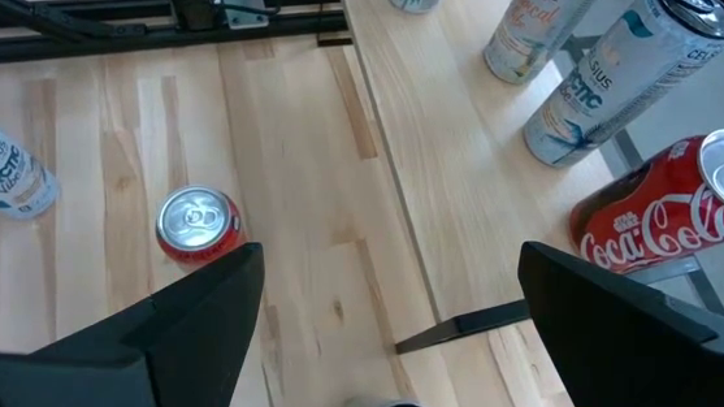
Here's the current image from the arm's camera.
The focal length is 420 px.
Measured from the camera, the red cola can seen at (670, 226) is 25.4 cm away.
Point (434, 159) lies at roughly 35.3 cm from the camera.
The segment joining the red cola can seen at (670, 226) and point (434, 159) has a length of 16.8 cm.
